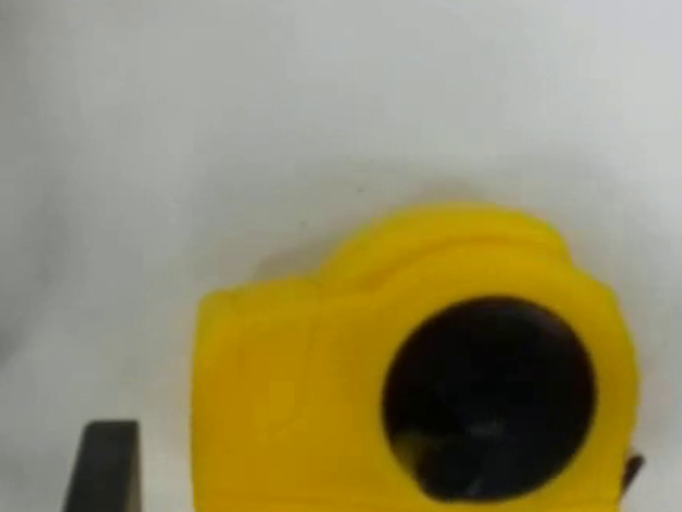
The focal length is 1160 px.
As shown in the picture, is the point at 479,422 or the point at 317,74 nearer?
the point at 479,422

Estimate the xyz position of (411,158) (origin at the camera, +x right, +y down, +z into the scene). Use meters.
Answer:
(0.011, -0.016, 0.189)

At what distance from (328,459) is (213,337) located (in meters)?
0.023

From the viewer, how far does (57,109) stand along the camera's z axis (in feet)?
0.614

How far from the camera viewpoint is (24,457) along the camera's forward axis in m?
0.195

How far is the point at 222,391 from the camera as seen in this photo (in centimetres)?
15.9

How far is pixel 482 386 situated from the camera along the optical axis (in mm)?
157

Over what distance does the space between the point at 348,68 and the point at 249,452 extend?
0.213ft

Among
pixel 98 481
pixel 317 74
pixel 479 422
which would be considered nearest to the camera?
pixel 98 481

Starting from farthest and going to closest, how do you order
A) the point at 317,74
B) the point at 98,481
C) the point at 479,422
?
the point at 317,74 → the point at 479,422 → the point at 98,481

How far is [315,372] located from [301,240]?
37 mm

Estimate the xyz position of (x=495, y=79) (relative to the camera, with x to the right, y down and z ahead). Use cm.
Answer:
(2.4, -2.8, 18.7)

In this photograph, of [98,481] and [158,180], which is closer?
[98,481]

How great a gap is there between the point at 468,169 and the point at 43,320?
7.5 cm

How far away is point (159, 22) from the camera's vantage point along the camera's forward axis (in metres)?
0.186

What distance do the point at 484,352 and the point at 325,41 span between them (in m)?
0.060

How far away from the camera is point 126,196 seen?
0.189 m

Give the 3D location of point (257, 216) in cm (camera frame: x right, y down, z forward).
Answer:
(-1.4, -0.6, 19.0)

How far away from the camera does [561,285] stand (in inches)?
6.17

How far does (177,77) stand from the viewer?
187 millimetres

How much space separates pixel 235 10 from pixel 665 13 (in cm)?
6.7

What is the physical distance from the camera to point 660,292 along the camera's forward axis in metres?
0.191
